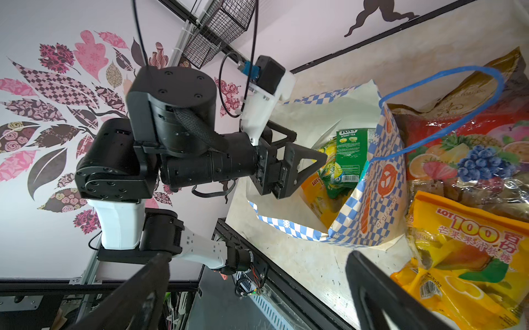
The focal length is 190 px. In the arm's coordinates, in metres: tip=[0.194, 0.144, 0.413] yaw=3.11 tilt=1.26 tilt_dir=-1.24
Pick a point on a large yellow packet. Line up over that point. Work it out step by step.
Large yellow packet: pixel (469, 245)
Going straight down, the gripper lands at: (417, 285)
Error right in the picture ≈ 0.075 m
Error up in the picture ≈ 0.037 m
Picture right, in the arm's axes = (cos(yaw), sin(yaw)) = (cos(3.11), sin(3.11)) = (-1.000, 0.032)
Picture up, in the arm's axes = (-sin(yaw), cos(yaw)) = (-0.032, -1.000)
Move = error right × picture right + error up × picture up = 0.075 × (-1.000, 0.032) + 0.037 × (-0.032, -1.000) = (-0.076, -0.035) m
New position = tip + move = (0.194, 0.144) + (-0.076, -0.035) = (0.118, 0.109) m
Length of the move = √((-0.076)² + (-0.035)²) = 0.084 m
Lined up to begin with (within 0.02 m)? 0.084 ≥ 0.02, so no
